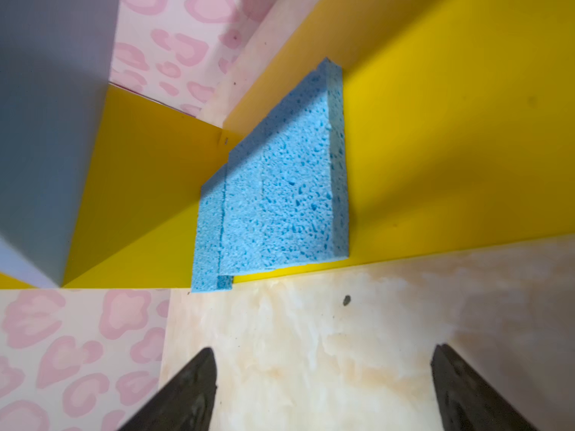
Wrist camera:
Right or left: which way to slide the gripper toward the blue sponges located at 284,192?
Left
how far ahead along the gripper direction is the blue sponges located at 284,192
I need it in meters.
0.101 m
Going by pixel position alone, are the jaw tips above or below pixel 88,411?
Above
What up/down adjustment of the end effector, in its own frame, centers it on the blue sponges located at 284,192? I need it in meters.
Up by 0.022 m
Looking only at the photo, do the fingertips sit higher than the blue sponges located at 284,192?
No
